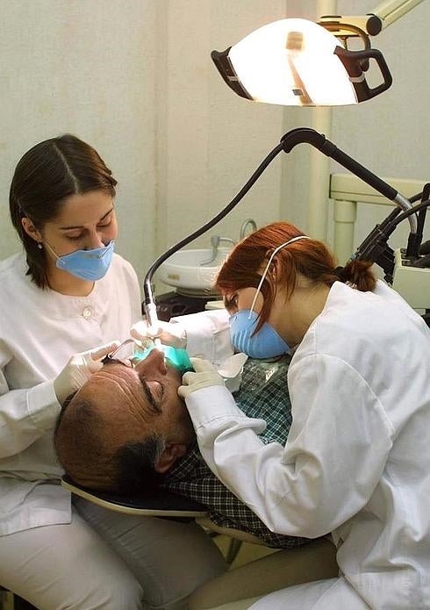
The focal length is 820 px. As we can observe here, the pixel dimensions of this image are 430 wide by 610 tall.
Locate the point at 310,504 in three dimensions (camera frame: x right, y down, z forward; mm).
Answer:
(152, 318, 1307)

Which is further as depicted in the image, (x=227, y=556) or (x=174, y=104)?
(x=174, y=104)

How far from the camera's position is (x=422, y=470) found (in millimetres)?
1369

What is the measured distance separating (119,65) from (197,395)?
5.32 ft

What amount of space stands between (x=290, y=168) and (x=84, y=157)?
4.84 ft

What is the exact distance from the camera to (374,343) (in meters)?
1.36

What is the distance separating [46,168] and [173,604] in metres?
0.97

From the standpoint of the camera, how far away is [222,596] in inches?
59.8

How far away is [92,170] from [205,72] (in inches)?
50.5

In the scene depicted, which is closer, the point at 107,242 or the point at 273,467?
the point at 273,467

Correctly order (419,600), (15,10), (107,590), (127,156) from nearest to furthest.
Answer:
(419,600), (107,590), (15,10), (127,156)

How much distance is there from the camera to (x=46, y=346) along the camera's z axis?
181cm

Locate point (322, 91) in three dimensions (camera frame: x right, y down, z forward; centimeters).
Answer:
(23, -45, 172)

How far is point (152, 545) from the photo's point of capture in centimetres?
177

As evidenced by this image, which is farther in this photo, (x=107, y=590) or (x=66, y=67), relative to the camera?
(x=66, y=67)

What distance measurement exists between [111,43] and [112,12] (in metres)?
0.10

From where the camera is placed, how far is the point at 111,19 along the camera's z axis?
2.69 metres

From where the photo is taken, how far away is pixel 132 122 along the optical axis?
2852 mm

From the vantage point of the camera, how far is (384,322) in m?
1.41

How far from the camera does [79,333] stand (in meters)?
1.85

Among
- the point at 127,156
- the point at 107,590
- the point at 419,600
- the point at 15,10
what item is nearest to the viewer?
the point at 419,600

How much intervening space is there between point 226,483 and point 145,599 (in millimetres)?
556

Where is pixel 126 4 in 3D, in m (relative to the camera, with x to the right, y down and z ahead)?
(-0.29, -1.00, 2.73)
